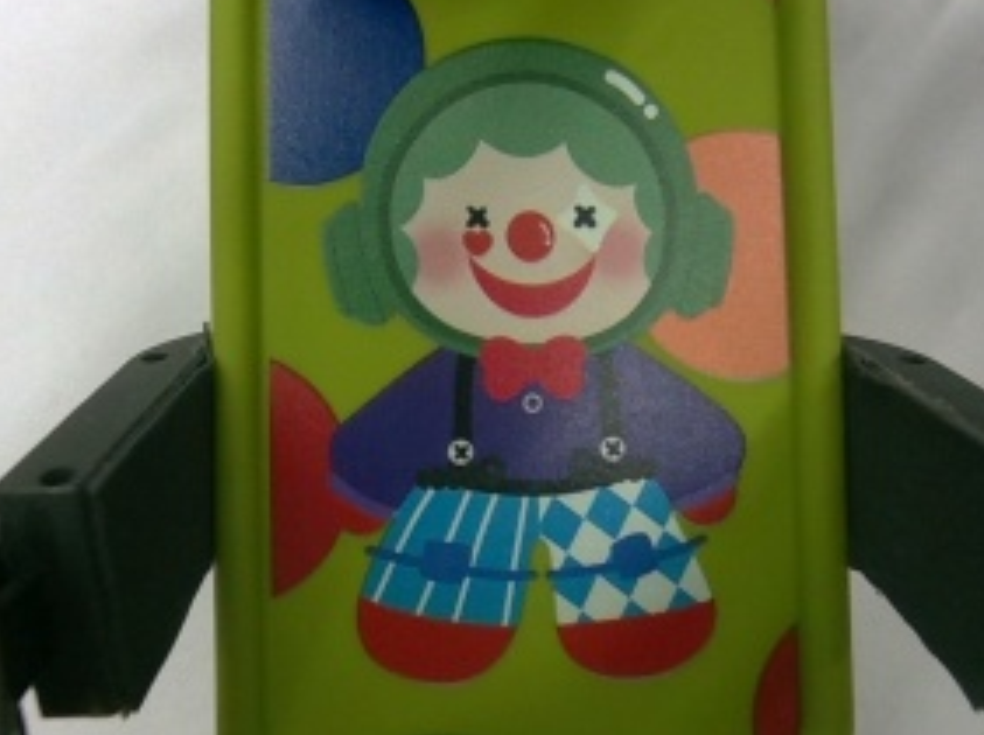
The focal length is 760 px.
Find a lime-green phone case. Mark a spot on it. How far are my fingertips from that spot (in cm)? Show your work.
Where the fingertips would meet: at (527, 365), depth ≈ 11.2 cm
Lime-green phone case: at (527, 313), depth ≈ 8.2 cm
Forward = object depth - fingertip depth = 8.2 - 11.2 = -3.0 cm
Right of the fingertips ≈ -0.3 cm
Down from the fingertips ≈ -0.7 cm
Straight-line distance = √(forward² + right² + down²) = √((-3.0)² + (-0.3)² + (-0.7)²) = 3.1 cm
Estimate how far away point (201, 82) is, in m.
0.21
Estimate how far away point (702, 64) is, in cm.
8.3
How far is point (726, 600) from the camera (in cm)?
8.2
